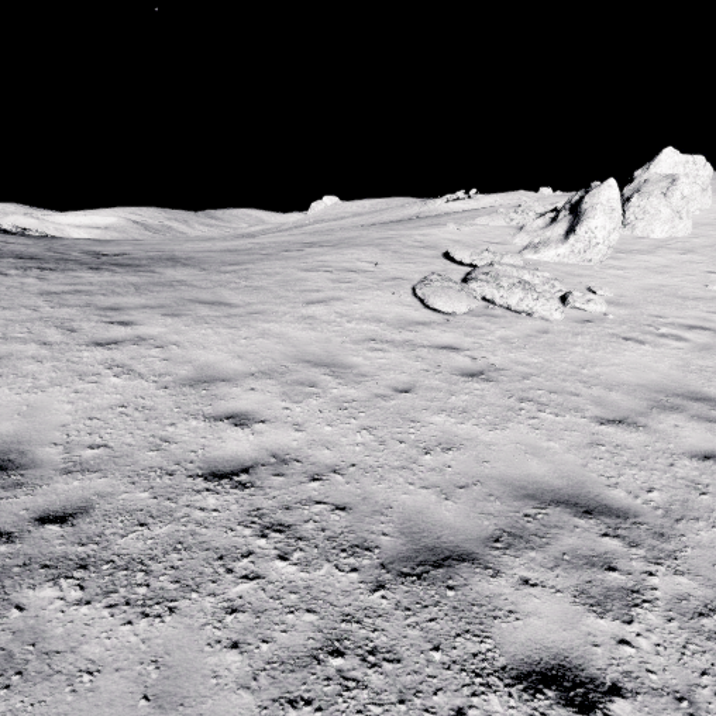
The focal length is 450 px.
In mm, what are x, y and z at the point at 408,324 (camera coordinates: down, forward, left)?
(-661, 8962, -1020)

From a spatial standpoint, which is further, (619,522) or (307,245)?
(307,245)

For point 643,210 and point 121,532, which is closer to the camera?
point 121,532

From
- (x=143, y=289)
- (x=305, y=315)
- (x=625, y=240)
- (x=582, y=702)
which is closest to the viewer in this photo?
(x=582, y=702)

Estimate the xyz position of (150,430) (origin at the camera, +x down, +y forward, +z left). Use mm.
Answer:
(819, 5245, 2322)

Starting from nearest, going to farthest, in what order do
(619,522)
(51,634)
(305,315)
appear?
(51,634)
(619,522)
(305,315)

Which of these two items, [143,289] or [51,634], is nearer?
[51,634]

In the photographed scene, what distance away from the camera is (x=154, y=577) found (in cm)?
333

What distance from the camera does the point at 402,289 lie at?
1086 cm

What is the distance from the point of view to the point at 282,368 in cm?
690

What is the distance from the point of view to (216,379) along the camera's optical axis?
21.2 ft

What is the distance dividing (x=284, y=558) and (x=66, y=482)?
229cm

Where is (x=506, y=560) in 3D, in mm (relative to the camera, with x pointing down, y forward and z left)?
(1647, 3571, -1217)

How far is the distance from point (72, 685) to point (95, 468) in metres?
2.31

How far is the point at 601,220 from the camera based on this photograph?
519 inches

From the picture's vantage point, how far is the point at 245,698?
2537mm

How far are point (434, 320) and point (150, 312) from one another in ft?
18.5

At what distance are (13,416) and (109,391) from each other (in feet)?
3.23

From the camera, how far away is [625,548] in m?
3.76

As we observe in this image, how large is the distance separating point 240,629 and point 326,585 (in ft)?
2.09

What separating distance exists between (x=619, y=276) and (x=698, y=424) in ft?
27.4

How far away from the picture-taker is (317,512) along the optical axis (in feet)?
13.3

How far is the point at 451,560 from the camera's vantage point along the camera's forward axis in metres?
3.55
